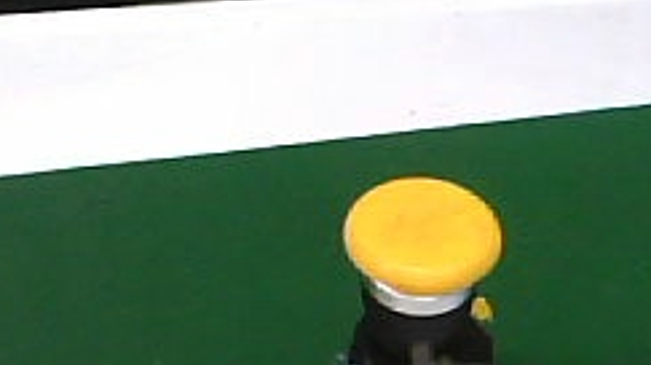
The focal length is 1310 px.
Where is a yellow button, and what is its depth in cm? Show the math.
Location: (419, 234)
Edges: (344, 236), (499, 236)
Size in the image = 499 - 344 = 155 px
True size: about 3.5 cm
Depth = focal length * true size / size in the image = 1310 * 3.5 / 155 = 29.6 cm
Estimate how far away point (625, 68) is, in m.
0.60
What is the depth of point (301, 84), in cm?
57.6
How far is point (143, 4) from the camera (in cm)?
62.2
